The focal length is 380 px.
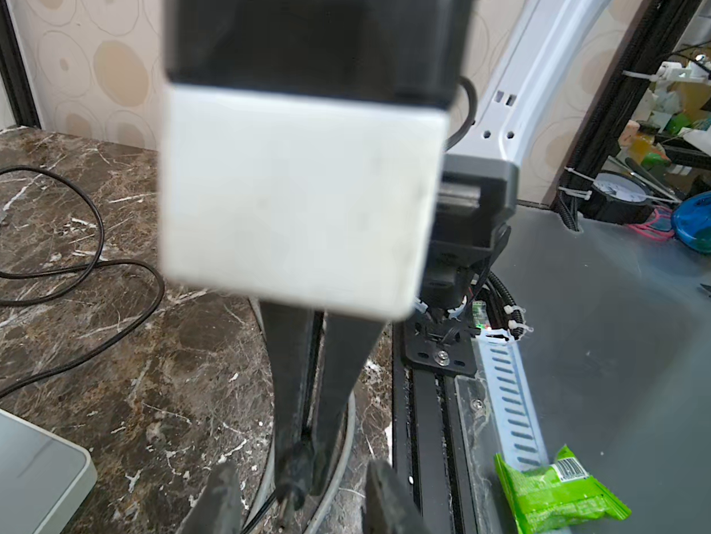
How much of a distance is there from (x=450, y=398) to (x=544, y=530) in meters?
0.11

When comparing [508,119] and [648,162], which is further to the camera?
[648,162]

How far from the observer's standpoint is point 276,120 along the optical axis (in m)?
0.04

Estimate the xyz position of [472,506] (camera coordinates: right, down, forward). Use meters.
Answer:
(0.083, 0.165, 0.300)

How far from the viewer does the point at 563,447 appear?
329 millimetres

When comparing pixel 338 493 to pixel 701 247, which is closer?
pixel 338 493

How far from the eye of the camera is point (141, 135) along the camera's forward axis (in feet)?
2.29

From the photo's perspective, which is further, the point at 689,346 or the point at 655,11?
the point at 655,11

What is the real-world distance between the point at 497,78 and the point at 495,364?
0.25 meters

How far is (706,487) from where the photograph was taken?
1.172 feet

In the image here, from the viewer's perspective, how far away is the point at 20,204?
0.46m

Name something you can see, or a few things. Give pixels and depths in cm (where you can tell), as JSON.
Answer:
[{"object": "plug", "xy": [294, 478], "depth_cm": 10.5}, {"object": "grey cable", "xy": [317, 514]}]

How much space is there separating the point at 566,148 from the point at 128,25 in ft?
2.45

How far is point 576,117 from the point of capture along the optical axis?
0.64 meters

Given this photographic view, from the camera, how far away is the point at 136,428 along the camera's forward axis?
0.923 feet

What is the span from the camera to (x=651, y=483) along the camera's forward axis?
34.8 cm

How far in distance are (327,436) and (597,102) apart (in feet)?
2.23

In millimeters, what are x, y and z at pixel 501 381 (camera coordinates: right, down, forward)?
(137, 104, 396)
